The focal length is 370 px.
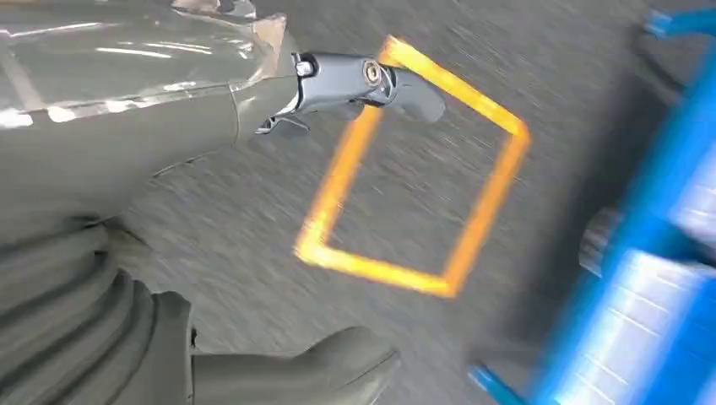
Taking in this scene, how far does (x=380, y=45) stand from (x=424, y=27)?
106 mm

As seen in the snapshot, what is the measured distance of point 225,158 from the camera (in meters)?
0.613

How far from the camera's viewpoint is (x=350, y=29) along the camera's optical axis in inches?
26.08

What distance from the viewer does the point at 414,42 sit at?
0.701 metres

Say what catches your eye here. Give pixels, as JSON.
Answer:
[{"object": "yellow taped square", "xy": [406, 168]}]

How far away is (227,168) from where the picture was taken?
620 mm

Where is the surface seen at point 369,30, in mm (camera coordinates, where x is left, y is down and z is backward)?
(-23, -322, -676)

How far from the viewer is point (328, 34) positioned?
2.127ft

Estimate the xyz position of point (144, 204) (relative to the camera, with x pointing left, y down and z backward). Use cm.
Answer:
(33.6, 0.0, -57.7)

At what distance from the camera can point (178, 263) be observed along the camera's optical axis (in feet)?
2.060

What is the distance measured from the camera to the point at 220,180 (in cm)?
61.9

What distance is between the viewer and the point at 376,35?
0.683 m
